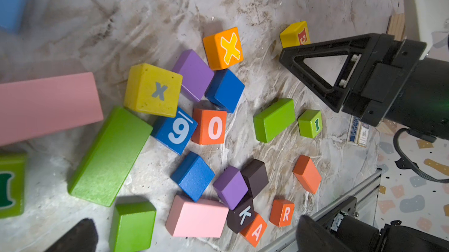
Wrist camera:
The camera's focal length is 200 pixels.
How far is it from the fingertips to the block at <10, 112>?
Answer:
Approximately 110 millimetres.
